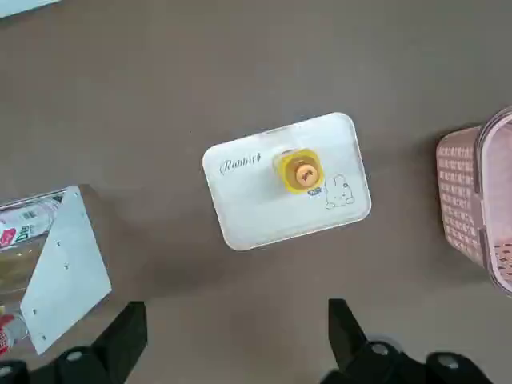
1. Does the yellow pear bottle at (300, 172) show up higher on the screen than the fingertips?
yes
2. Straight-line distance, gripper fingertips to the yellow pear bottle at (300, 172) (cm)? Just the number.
27.5
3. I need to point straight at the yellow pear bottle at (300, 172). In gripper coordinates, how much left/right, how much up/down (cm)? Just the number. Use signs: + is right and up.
(6.5, 5.2)
